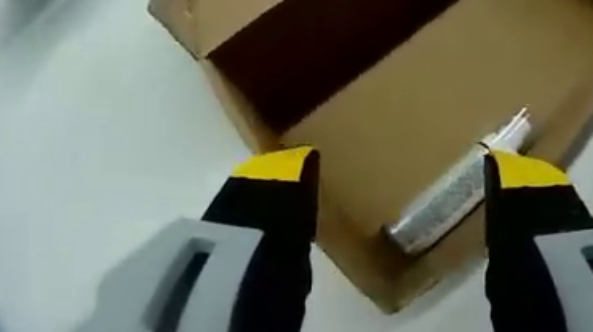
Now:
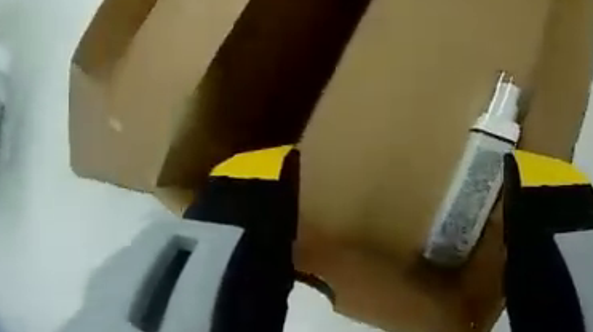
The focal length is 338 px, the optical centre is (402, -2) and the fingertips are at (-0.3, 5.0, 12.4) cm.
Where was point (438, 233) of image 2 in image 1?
[410, 218]
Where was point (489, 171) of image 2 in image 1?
[478, 179]
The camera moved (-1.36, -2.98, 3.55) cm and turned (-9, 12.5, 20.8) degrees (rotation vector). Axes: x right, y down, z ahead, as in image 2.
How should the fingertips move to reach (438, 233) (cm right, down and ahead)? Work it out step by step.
In image 1: (410, 218)
Lens distortion: too large to triangulate
Estimated depth ≈ 14.6 cm
Right of the camera ≈ 1.9 cm
Down from the camera ≈ 12.4 cm
Offset = (right, down, depth) − fingertips = (1.9, 12.4, 14.6) − (-0.3, 5.0, 12.4) = (2.2, 7.4, 2.2) cm
Is that point where the fingertips would close? no
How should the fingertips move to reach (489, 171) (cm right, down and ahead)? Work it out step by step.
In image 1: (478, 179)
Lens distortion: large, but it mostly cancels out here
With the camera's turn undone = (478, 179) rotated by (9, -12.5, -20.8) degrees = (446, 89)
Parallax in y = 89 − 171 = -82 px
Pixels from centre = 89 − (-2) = 91 px
Depth = (focal length × move down − pixels from centre × move ahead) / parallax = (338 × (-2.98) − 91 × 3.55) / (-82) = (-1007.24 − 323.05) / (-82) = -1330.29 / (-82) = 16.2 cm
Right of the camera ≈ 4.7 cm
Down from the camera ≈ 9.4 cm
Offset = (right, down, depth) − fingertips = (4.7, 9.4, 16.2) − (-0.3, 5.0, 12.4) = (5.0, 4.4, 3.8) cm
Is that point where the fingertips would close? no
